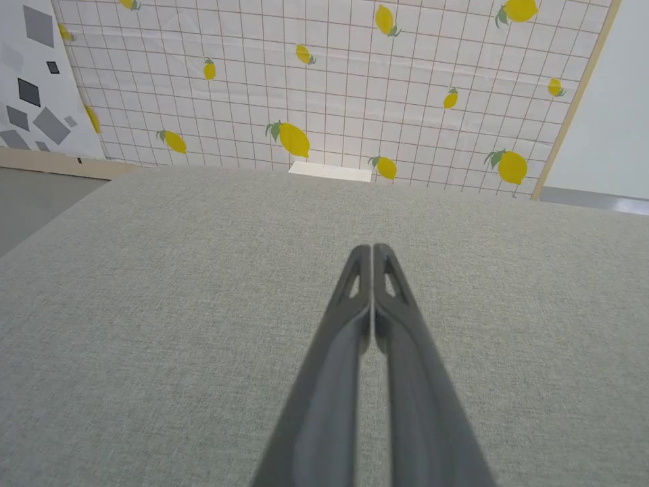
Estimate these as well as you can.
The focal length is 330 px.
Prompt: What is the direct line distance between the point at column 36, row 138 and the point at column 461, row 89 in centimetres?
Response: ~126.7 cm

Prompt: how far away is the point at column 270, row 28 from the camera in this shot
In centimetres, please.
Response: ~76.5 cm

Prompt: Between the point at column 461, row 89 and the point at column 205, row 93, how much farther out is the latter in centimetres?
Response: ~12.5 cm

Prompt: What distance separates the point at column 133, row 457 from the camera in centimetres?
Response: ~17.1 cm

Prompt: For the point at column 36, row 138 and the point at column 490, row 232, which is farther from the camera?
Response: the point at column 36, row 138

